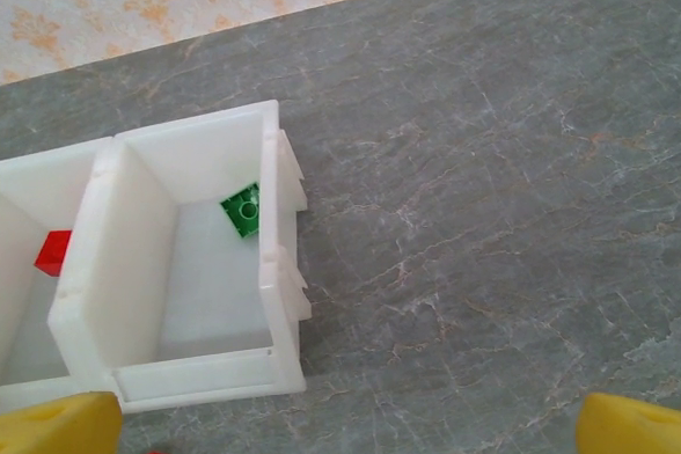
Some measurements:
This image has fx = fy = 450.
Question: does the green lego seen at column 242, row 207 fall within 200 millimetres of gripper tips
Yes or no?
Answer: No.

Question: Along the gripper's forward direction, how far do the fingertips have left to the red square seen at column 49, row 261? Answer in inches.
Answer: 9.0 inches.

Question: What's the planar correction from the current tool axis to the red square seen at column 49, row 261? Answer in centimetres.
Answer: Left: 22.6 centimetres; down: 8.6 centimetres.

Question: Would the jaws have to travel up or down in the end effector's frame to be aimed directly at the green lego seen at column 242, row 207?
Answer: Down.

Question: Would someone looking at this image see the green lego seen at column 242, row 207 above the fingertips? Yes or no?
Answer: Yes.

